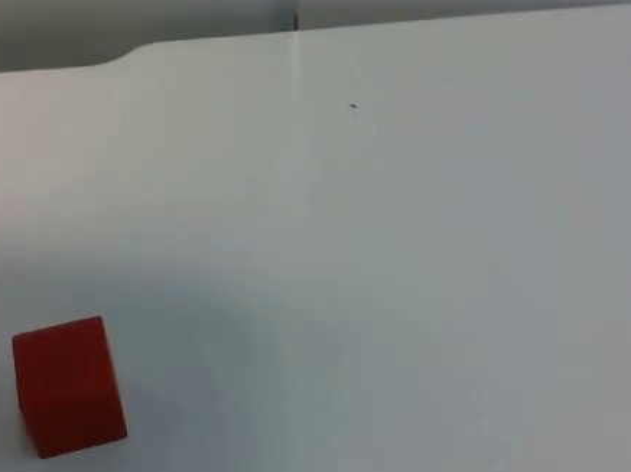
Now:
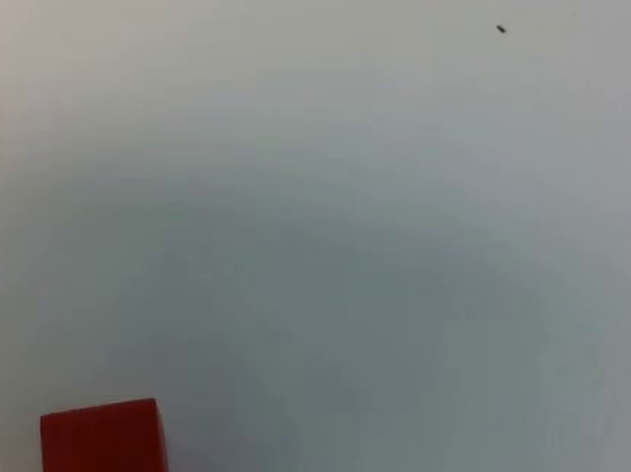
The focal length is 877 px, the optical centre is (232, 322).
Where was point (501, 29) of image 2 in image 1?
[354, 108]
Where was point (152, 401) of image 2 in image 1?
[99, 320]
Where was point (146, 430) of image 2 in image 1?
[95, 337]
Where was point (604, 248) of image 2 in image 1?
[448, 225]
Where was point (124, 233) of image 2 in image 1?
[78, 254]
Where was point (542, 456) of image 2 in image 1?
[418, 357]
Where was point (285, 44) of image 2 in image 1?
[194, 133]
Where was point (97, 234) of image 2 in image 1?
[56, 257]
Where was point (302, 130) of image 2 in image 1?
[211, 180]
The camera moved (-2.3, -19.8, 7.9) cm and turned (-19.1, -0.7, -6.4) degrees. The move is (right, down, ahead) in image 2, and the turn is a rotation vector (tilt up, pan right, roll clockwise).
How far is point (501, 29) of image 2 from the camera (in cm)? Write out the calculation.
Match in image 1: (354, 108)
Lens distortion: small
Corrected for the turn = (354, 108) rotated by (19.1, 0.7, 6.4) degrees = (429, -224)
Shift in y = -224 - 29 = -253 px
Pixels from centre = -224 - 322 = -546 px
Depth = (focal length · move down - pixels from centre · move ahead) / shift = (877 · (-19.8) - (-546) · 7.9) / (-253) = (-17364.6 - (-4313.4)) / (-253) = -13051.2 / (-253) = 51.6 cm
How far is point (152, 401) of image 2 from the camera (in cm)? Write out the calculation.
Match in image 1: (99, 320)
Lens distortion: small
Corrected for the turn = (99, 320) rotated by (19.1, 0.7, 6.4) degrees = (120, 1)
Shift in y = 1 - 401 = -400 px
Pixels from centre = 1 - 322 = -321 px
Depth = (focal length · move down - pixels from centre · move ahead) / shift = (877 · (-19.8) - (-321) · 7.9) / (-400) = (-17364.6 - (-2535.9)) / (-400) = -14828.7 / (-400) = 37.1 cm
